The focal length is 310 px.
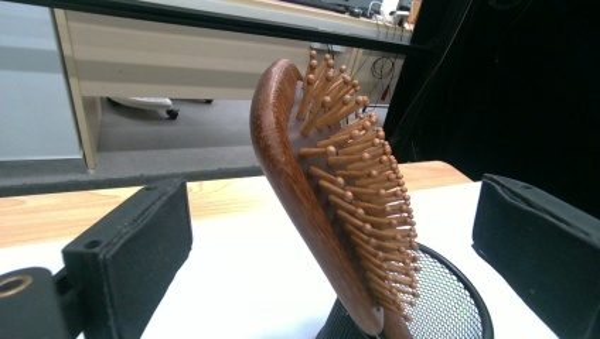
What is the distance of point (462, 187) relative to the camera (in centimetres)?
50.8

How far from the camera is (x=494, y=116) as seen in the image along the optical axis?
4.311 feet

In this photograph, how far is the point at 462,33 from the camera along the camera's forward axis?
1215mm

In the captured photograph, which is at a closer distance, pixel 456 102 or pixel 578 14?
pixel 578 14

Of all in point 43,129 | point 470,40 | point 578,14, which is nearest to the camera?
point 578,14

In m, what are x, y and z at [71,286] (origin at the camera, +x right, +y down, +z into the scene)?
(-0.044, 0.023, 0.059)

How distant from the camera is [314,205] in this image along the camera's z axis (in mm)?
101

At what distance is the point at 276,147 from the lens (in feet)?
0.30

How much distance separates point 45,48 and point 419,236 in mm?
1237

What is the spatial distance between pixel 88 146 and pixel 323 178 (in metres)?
1.43

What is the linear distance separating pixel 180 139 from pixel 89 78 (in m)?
0.56

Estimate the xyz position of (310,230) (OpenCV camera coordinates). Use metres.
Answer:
(0.003, 0.021, 0.103)

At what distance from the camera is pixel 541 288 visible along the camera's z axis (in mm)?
72

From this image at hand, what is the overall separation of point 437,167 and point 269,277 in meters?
0.43

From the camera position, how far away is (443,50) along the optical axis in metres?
1.25

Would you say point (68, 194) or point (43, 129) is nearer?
point (68, 194)

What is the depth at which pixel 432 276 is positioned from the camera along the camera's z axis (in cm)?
20.6

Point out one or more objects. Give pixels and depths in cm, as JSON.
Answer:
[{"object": "brush", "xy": [312, 191], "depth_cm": 10.1}]
